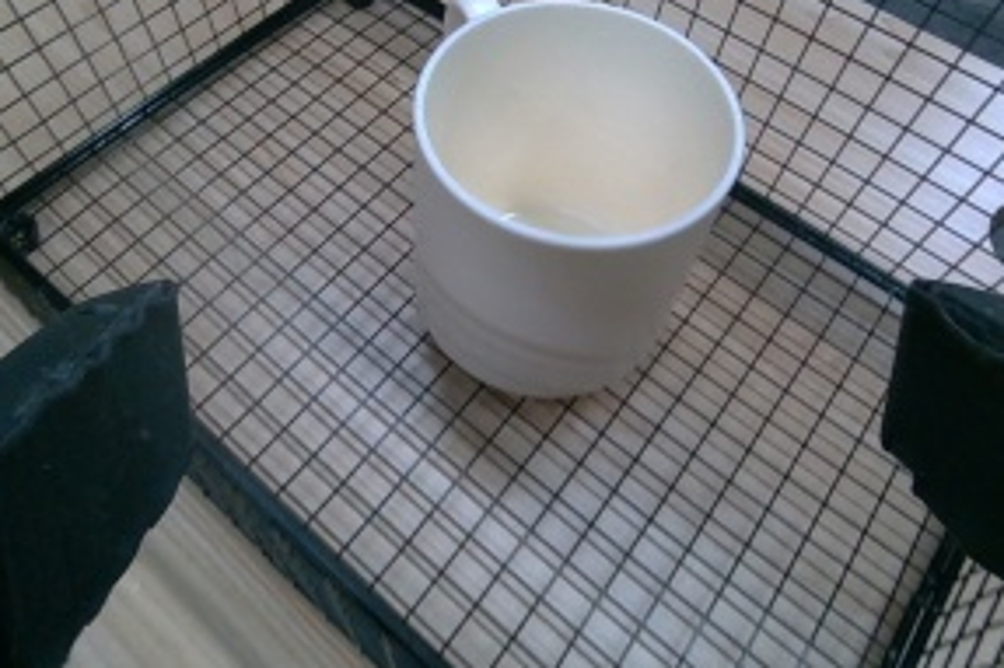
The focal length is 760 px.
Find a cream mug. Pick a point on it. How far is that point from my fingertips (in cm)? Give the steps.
Where the fingertips would meet: at (531, 306), depth ≈ 11.2 cm
Cream mug: at (578, 110), depth ≈ 23.8 cm
Forward = object depth − fingertip depth = 23.8 − 11.2 = 12.6 cm
Right of the fingertips ≈ 2.5 cm
Down from the fingertips ≈ -5.4 cm
Total distance = √(forward² + right² + down²) = √(12.6² + 2.5² + (-5.4)²) = 13.9 cm
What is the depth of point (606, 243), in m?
0.165
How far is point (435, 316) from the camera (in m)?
0.230
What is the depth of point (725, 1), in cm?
35.6
